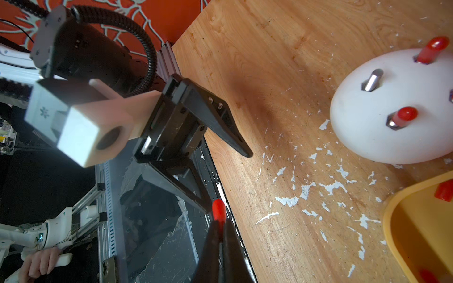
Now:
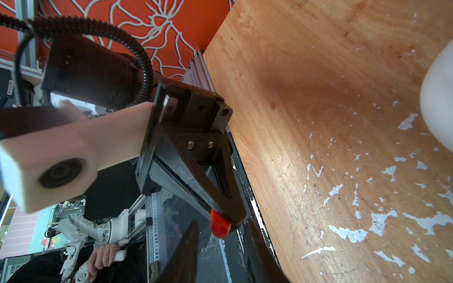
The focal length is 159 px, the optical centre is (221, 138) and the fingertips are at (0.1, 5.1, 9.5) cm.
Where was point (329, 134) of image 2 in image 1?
[279, 130]
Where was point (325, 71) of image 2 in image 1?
[278, 82]
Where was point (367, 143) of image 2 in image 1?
[301, 137]
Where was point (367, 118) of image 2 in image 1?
[303, 121]
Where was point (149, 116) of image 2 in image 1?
[156, 103]
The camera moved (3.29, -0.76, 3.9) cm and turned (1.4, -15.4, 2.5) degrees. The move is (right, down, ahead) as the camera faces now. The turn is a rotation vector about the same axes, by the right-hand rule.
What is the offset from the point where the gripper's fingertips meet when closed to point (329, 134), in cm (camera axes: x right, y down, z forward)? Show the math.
Same point in image 1: (279, 130)
Lens distortion: small
Without the rotation = (279, 130) rotated by (-1.4, 15.4, -2.5) degrees = (334, 129)
Parallax in x = 334 - 329 = 5 px, too small to triangulate
Estimated depth: about 23.1 cm
Right of the camera = (x - centre x) * depth / focal length = (329 - 221) * 23.1 / 159 = 15.7 cm
Down from the camera = (y - centre y) * depth / focal length = (134 - 138) * 23.1 / 159 = -0.6 cm
From the fingertips = (right, down, depth) - fingertips = (15.7, -0.6, 23.1) - (0.1, 5.1, 9.5) = (15.6, -5.7, 13.6) cm
Between the fingers? no
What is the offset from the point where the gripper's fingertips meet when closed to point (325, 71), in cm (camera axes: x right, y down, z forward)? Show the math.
Same point in image 1: (278, 82)
Lens distortion: small
Without the rotation = (278, 82) rotated by (-1.4, 15.4, -2.5) degrees = (329, 75)
Parallax in x = 329 - 325 = 4 px, too small to triangulate
Estimated depth: about 24.9 cm
Right of the camera: about 16.4 cm
Down from the camera: about -9.8 cm
From the fingertips = (right, down, depth) - fingertips = (16.4, -9.8, 24.9) - (0.1, 5.1, 9.5) = (16.3, -14.9, 15.4) cm
Between the fingers? no
